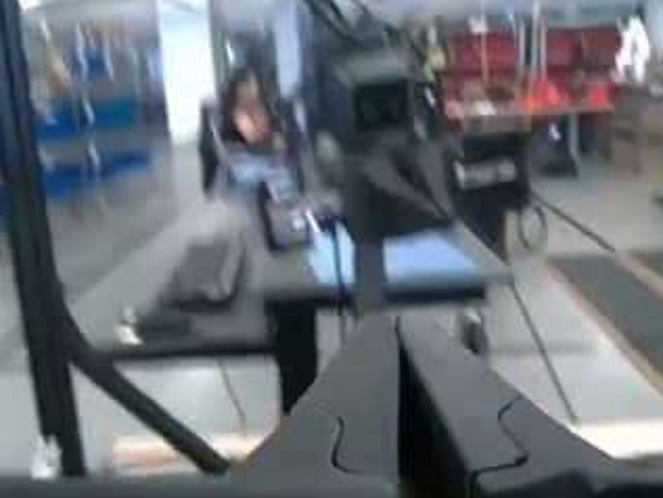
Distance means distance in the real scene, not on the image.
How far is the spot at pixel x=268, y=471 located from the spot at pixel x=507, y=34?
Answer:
493.3 centimetres
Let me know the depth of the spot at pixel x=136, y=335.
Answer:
118.0 centimetres
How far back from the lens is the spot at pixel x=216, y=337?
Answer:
117.9 centimetres
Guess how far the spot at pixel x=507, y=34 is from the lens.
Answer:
460.1 centimetres
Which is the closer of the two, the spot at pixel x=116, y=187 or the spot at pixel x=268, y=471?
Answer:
the spot at pixel x=268, y=471
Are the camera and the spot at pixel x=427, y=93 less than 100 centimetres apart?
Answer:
yep
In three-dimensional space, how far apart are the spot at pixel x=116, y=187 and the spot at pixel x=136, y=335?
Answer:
365.2 centimetres
